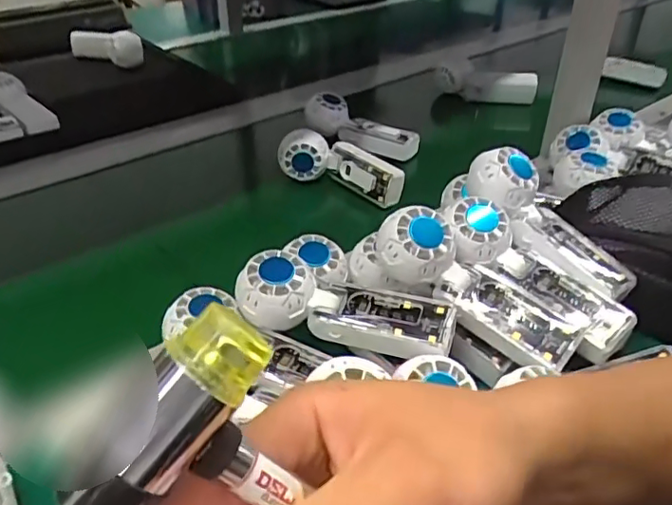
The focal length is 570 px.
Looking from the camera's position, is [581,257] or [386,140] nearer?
[581,257]

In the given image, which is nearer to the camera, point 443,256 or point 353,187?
point 443,256

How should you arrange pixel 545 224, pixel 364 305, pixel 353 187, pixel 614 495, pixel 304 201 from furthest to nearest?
pixel 304 201
pixel 353 187
pixel 545 224
pixel 364 305
pixel 614 495

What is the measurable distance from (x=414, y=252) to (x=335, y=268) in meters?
0.086

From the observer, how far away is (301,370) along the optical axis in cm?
42.3

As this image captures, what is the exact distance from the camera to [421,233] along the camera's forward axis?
1.432 feet

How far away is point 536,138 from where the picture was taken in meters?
1.014

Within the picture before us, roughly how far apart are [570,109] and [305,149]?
380 mm

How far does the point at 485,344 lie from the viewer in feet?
1.445

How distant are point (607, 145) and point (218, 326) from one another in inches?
24.17

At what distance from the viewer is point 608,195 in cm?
52.0

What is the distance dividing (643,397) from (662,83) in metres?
0.894

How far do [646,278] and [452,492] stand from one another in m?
0.384

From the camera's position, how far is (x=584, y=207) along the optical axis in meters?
0.527

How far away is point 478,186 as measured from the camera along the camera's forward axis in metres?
0.497

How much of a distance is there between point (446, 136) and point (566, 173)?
0.487m

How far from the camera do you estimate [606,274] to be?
0.470 meters

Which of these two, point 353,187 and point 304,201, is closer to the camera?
point 353,187

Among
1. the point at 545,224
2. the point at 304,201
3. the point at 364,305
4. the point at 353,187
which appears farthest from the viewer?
the point at 304,201

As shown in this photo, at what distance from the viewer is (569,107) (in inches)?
30.27

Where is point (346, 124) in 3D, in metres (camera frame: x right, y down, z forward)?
(0.015, -0.178, 0.788)

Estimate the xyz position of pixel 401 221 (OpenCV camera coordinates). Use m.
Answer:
(0.051, -0.024, 0.440)

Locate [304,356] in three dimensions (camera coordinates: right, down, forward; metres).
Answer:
(-0.025, 0.080, 0.437)
